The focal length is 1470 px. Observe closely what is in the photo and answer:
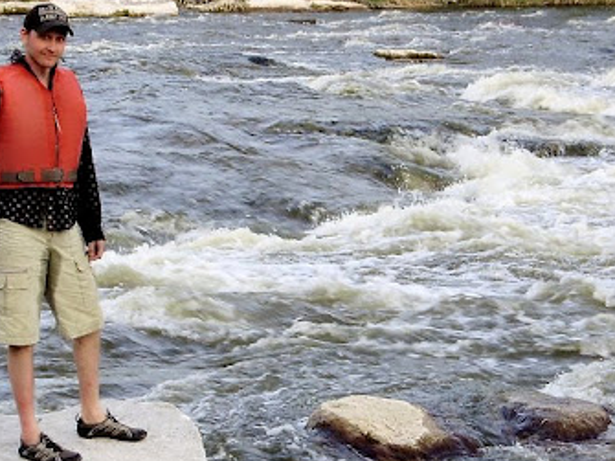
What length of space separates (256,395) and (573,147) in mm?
7648

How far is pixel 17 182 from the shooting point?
16.4 ft

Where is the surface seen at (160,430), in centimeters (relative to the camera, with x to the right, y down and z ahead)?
(-55, 75, 547)

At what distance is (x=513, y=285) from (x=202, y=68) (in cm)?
948

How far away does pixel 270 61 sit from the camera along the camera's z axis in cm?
1871

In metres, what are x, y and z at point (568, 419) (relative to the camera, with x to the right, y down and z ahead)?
(1.09, 0.79, 6.11)

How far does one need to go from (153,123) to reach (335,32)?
10349mm

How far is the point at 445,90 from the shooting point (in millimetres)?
16877

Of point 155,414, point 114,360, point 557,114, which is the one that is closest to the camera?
point 155,414

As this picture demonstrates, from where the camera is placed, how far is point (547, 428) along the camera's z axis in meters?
6.07

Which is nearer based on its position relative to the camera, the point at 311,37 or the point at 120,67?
the point at 120,67

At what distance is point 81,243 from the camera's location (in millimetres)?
5213

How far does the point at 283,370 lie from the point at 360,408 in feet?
3.57

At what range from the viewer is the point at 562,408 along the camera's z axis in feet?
20.4

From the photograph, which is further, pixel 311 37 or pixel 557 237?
pixel 311 37

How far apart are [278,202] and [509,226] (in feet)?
6.10

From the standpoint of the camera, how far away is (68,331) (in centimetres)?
516

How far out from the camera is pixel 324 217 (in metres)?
10.8

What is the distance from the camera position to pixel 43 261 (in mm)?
5092

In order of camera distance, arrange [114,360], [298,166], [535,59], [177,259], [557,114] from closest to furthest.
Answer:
[114,360] → [177,259] → [298,166] → [557,114] → [535,59]

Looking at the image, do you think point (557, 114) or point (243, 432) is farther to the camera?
point (557, 114)

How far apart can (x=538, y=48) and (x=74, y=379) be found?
15208 millimetres

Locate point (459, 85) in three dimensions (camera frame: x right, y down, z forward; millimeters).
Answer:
(1803, -1716, 17377)
